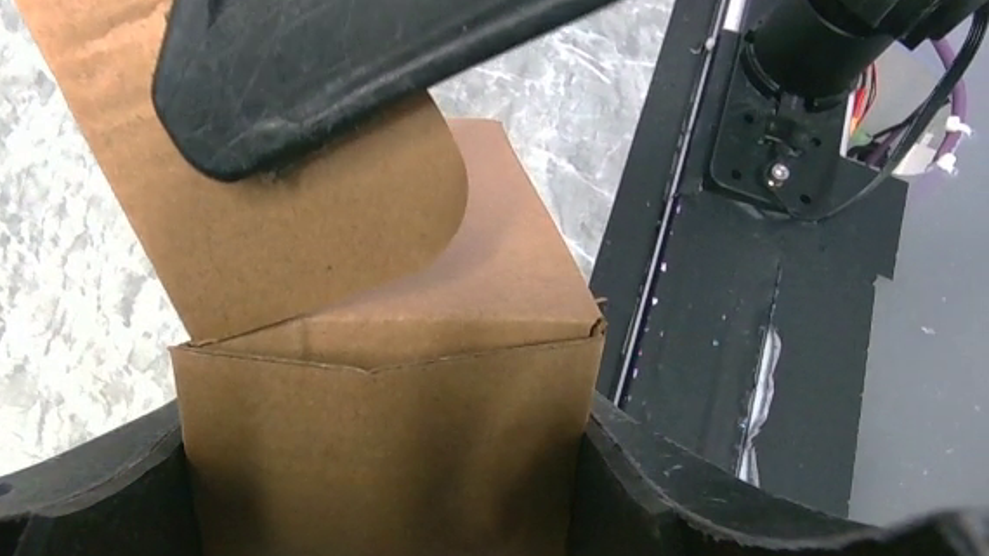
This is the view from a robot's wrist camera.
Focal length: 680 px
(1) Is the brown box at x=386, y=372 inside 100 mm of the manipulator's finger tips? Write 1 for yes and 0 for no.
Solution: 1
